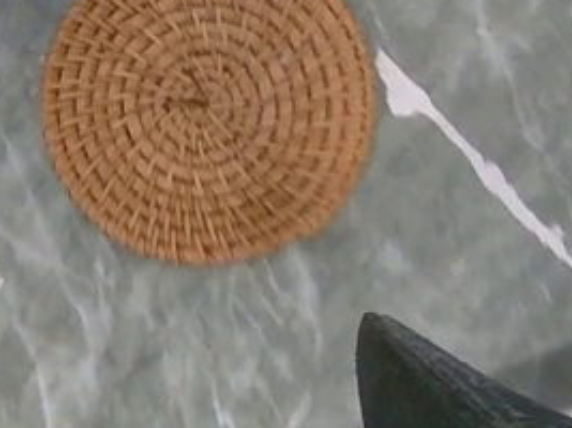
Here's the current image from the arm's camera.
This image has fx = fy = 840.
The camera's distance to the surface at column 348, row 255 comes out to 26 cm.
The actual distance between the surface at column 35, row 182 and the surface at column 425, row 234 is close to 12 cm.
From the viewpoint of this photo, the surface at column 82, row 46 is 25 cm away.
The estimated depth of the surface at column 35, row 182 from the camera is 25 cm.
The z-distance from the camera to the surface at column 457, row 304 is 26 cm.
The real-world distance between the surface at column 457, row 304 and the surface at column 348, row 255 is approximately 4 cm.
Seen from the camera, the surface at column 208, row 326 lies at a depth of 26 cm.
